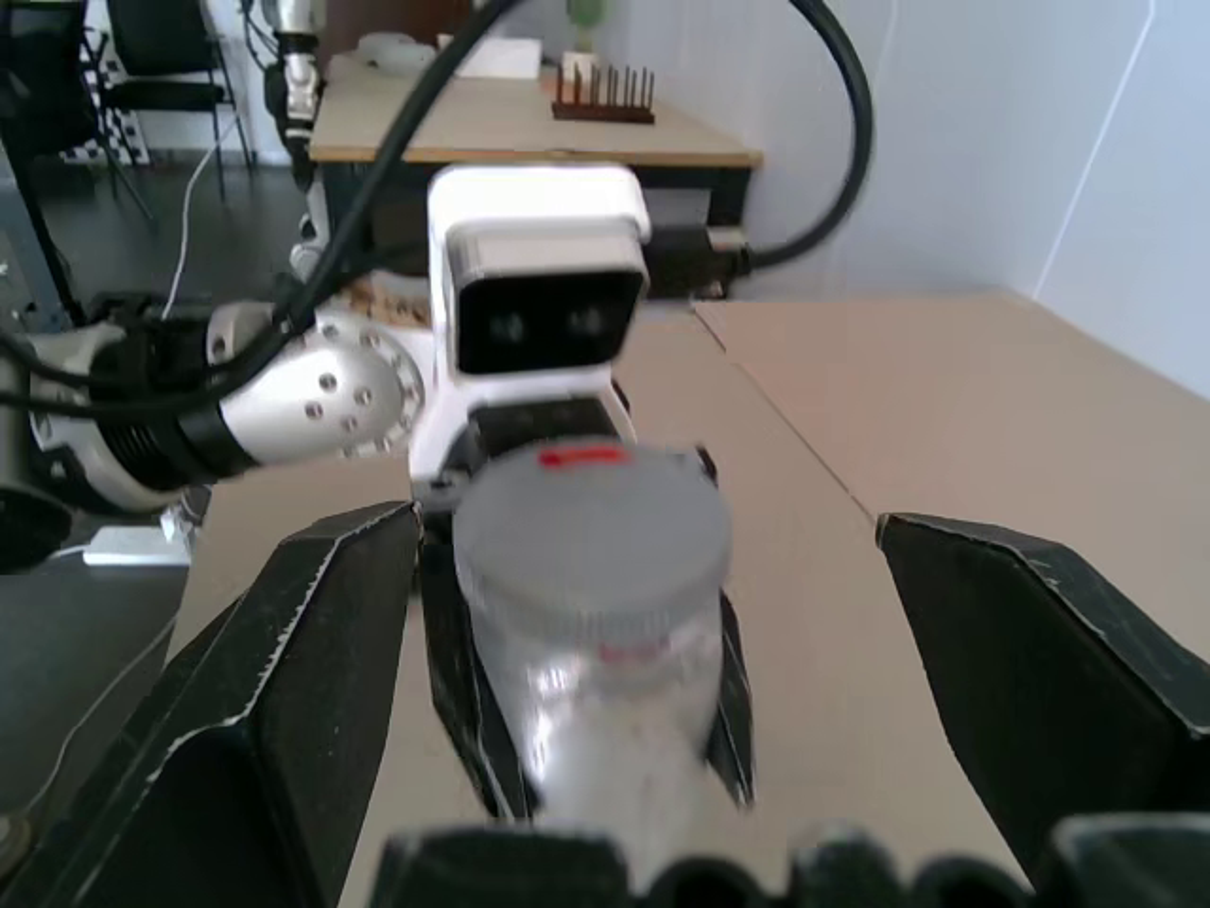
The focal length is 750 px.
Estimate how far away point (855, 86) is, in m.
0.19
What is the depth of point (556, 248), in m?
0.15
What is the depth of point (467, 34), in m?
0.16
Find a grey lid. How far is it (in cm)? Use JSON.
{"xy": [590, 540], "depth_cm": 12.1}
